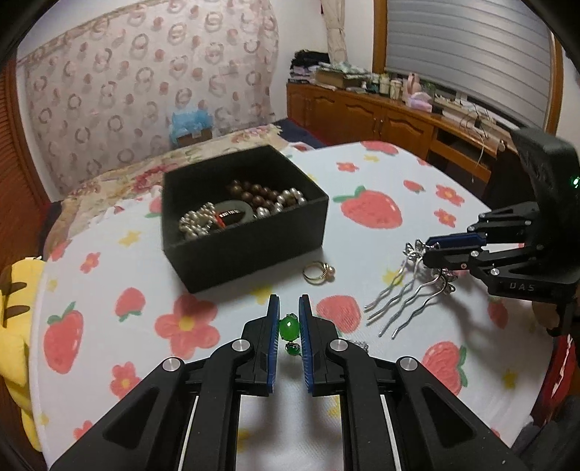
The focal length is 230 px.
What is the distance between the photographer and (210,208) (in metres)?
0.230

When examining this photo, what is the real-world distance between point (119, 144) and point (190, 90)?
75.6 cm

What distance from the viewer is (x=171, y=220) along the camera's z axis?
185 mm

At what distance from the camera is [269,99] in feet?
6.216

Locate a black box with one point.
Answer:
(242, 216)

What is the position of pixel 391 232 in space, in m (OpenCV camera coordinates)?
(0.109, -0.004, 0.228)

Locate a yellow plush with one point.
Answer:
(14,308)

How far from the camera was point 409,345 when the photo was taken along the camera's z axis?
0.456 feet

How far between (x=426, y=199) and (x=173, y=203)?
326 mm

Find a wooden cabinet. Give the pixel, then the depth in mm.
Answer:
(382, 117), 1249 mm

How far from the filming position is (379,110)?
123.7 centimetres

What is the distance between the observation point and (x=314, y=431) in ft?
0.325

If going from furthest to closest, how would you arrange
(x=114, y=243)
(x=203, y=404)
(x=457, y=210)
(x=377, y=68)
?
1. (x=377, y=68)
2. (x=457, y=210)
3. (x=114, y=243)
4. (x=203, y=404)

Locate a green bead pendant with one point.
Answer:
(289, 328)

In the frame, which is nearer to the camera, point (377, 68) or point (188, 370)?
point (188, 370)

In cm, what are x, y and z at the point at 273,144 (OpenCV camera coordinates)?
(-8.9, -49.3, 115.1)

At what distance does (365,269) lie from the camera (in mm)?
193

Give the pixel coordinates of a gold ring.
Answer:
(319, 271)

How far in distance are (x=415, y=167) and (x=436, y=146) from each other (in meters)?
0.968

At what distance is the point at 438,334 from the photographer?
0.464 ft

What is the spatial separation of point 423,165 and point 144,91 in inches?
78.56
